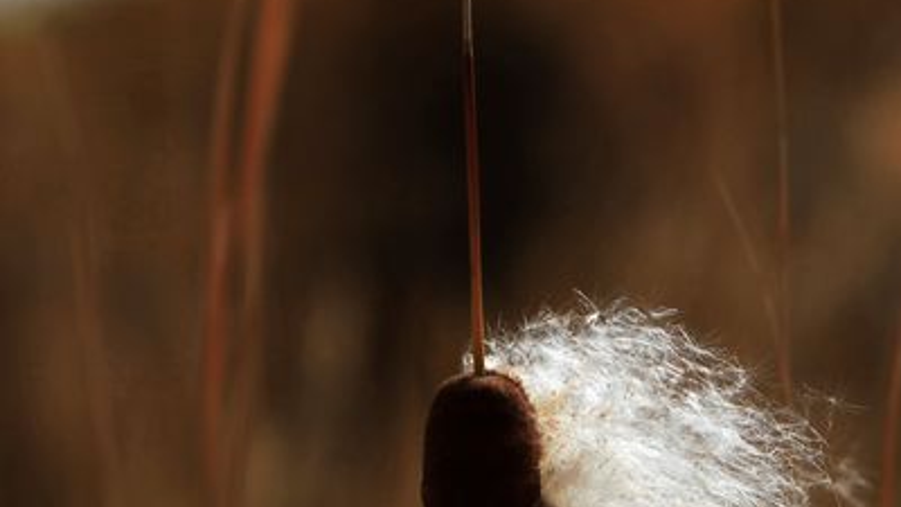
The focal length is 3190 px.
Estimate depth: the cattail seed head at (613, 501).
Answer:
It's about 55.7 cm away.
